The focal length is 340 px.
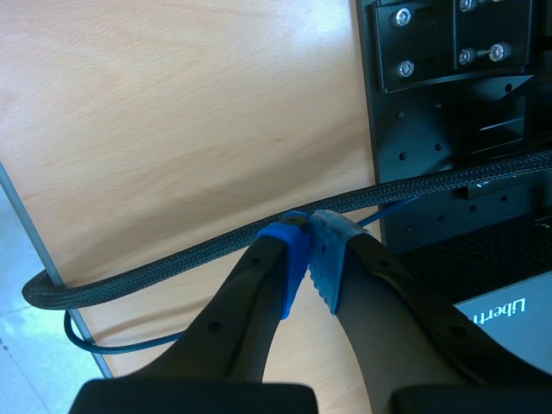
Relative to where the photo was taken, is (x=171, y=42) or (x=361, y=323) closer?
(x=361, y=323)

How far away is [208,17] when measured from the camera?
200 millimetres

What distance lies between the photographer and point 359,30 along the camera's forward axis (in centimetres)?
22.1

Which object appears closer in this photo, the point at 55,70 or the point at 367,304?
the point at 367,304

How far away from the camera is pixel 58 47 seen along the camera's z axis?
18.9 cm

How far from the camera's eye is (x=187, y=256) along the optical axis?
8.76 inches

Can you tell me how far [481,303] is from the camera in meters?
0.222

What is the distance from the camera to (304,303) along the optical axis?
285mm

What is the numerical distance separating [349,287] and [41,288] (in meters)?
0.229

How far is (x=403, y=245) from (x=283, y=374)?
160 millimetres

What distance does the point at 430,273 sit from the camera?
9.86 inches

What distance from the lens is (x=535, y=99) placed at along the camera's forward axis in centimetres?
19.1

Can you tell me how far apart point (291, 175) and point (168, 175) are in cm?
8.5

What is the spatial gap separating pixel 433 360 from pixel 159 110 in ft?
0.665

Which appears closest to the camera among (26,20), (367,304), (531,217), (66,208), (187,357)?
(187,357)

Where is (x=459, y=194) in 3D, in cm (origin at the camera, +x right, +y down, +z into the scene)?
(14.5, -1.5, 27.1)

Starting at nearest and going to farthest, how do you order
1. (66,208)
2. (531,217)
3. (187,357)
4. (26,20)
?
(187,357)
(26,20)
(66,208)
(531,217)

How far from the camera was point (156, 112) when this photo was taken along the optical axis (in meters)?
0.211

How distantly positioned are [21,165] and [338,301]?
0.682 feet

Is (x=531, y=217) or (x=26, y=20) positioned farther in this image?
(x=531, y=217)

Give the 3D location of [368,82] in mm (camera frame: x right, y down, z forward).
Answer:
(61, -89, 229)

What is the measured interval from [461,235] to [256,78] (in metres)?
0.211

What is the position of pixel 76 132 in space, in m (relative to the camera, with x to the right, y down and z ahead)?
(-0.123, -0.050, 0.205)
